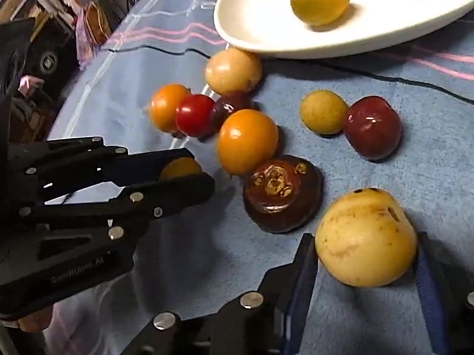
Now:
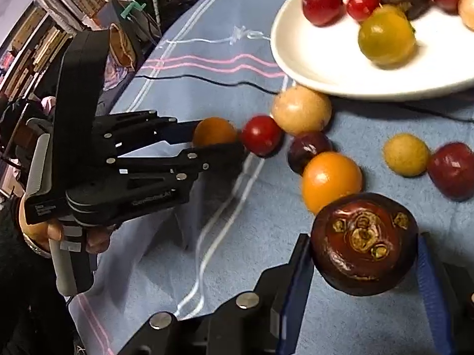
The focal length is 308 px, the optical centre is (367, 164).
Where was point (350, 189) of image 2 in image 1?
[264, 148]
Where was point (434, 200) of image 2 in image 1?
[350, 160]
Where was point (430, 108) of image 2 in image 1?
[357, 67]
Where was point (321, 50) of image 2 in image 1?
[263, 15]
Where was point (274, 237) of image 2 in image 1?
hidden
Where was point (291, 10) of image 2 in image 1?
out of view
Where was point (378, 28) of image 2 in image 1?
out of view
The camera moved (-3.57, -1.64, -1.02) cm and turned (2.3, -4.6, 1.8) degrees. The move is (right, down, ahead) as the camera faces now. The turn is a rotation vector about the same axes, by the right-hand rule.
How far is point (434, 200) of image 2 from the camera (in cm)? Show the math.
Same point in image 1: (350, 160)
Lens distortion: small
Without the rotation = (350, 160) rotated by (-2.3, 4.6, -1.8) degrees = (375, 173)
Shift in x = 375 - 434 = -59 px
Pixels from centre = 375 - 367 = 8 px
Depth = (focal length × move right - pixels from centre × move ahead) / shift = (308 × (-3.57) - 8 × (-1.02)) / (-59) = (-1099.56 - (-8.16)) / (-59) = -1091.4 / (-59) = 18.5 cm
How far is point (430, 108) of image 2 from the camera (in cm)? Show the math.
Same point in image 1: (357, 67)
Lens distortion: small
Without the rotation = (357, 67) rotated by (-2.3, 4.6, -1.8) degrees = (379, 80)
Shift in x = 379 - 430 = -51 px
Pixels from centre = 379 - 367 = 12 px
Depth = (focal length × move right - pixels from centre × move ahead) / shift = (308 × (-3.57) - 12 × (-1.02)) / (-51) = (-1099.56 - (-12.24)) / (-51) = -1087.32 / (-51) = 21.3 cm
